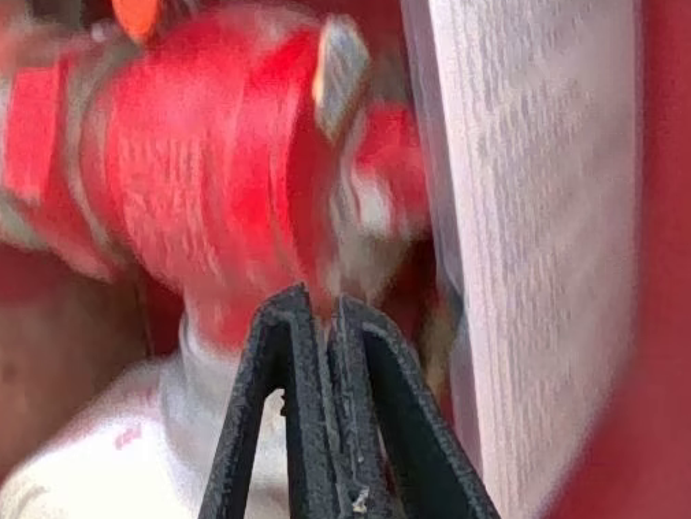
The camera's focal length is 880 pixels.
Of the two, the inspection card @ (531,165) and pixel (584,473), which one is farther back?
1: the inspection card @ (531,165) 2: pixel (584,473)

2

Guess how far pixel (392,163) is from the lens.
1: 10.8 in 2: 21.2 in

1

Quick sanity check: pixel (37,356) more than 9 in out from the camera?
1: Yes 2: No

1

